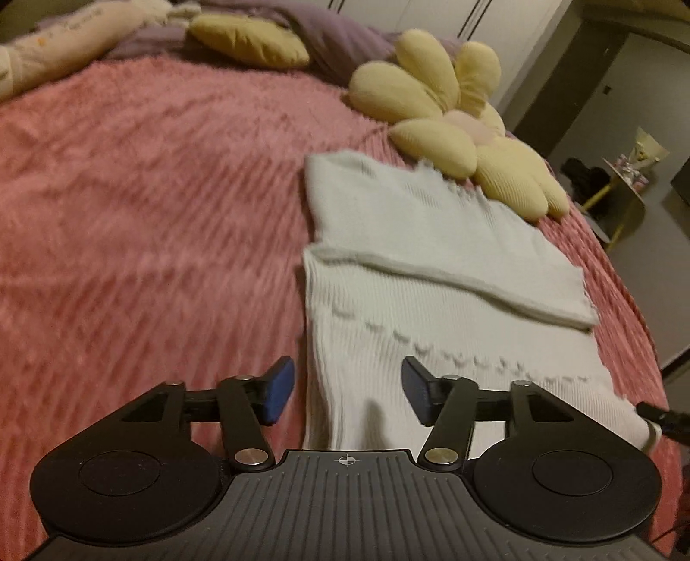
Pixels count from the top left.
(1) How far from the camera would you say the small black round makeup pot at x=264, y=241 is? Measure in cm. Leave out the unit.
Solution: Can't see any small black round makeup pot
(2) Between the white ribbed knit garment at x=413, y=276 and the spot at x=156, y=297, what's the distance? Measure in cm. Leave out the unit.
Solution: 22
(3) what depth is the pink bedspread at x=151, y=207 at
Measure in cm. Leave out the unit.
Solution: 24
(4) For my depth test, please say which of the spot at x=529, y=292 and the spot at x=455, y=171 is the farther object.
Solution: spot at x=455, y=171
